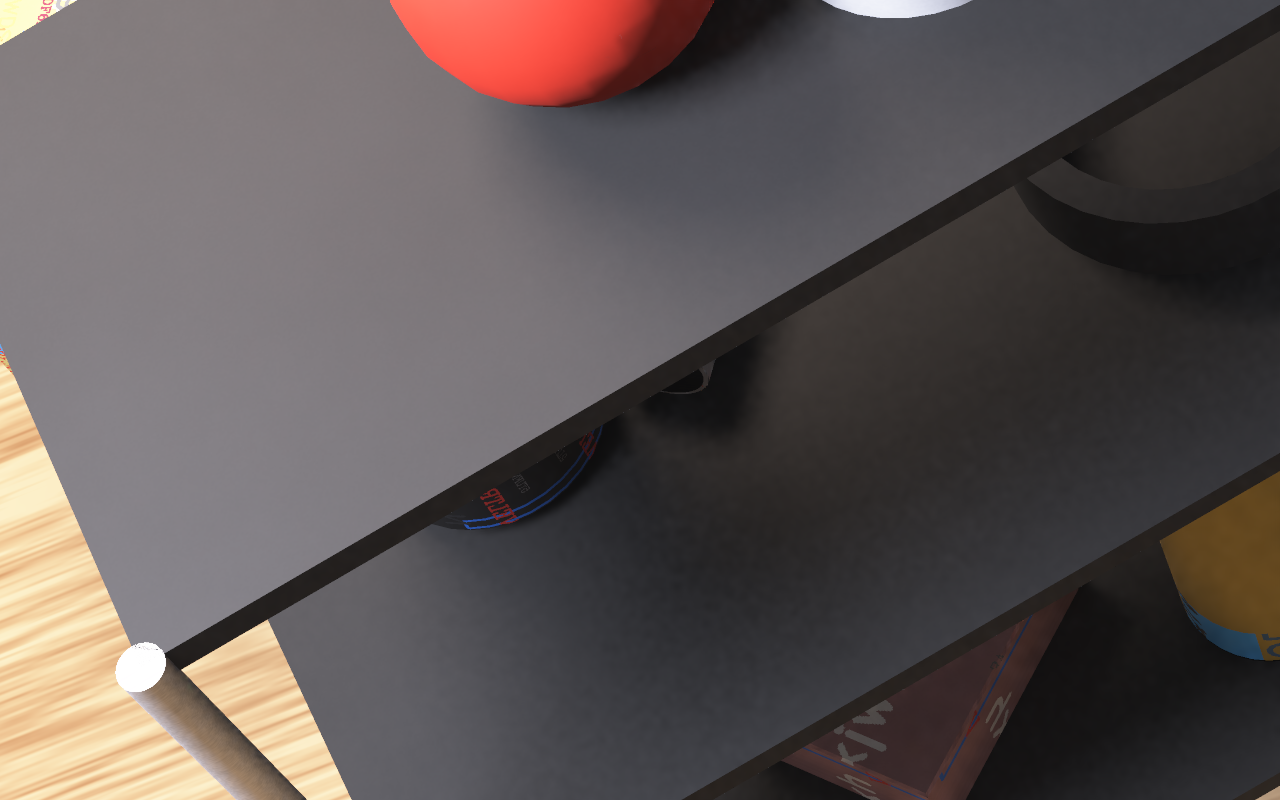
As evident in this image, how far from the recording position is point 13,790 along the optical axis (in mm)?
1061

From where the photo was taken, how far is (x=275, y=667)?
1.054 m

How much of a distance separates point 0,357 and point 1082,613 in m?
0.320

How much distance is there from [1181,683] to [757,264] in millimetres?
328

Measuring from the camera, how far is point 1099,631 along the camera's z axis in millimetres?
971

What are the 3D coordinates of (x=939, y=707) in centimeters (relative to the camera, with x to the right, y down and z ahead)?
(8.2, 8.4, 94.4)

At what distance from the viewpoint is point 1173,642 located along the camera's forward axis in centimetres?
96.3

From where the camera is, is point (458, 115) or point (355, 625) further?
point (355, 625)

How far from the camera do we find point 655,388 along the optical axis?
0.674m

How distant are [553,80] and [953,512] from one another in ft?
0.641

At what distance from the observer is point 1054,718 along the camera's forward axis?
962 millimetres

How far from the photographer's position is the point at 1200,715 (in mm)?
950

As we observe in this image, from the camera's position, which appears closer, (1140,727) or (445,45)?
(445,45)

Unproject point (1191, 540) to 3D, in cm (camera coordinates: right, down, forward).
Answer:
(14.3, 3.6, 89.3)

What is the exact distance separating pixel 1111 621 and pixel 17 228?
0.371 m

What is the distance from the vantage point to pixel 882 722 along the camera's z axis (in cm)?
94.7

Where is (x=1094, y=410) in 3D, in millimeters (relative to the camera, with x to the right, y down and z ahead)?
(108, 2, 821)

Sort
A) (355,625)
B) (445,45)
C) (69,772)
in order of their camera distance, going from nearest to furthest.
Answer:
(445,45), (355,625), (69,772)

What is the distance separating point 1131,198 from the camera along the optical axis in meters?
0.818

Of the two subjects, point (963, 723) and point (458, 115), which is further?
point (963, 723)

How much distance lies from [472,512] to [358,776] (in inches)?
2.74

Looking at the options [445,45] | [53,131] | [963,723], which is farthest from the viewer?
[963,723]

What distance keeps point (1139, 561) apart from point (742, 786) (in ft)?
0.426
